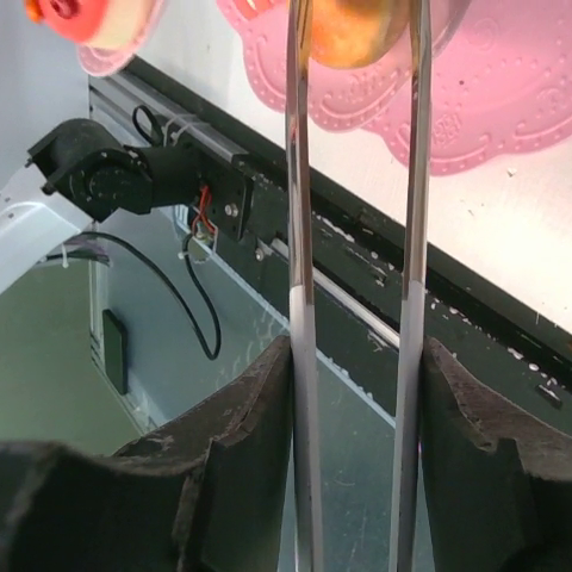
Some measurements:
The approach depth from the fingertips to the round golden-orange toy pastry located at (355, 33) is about 131 millimeters.
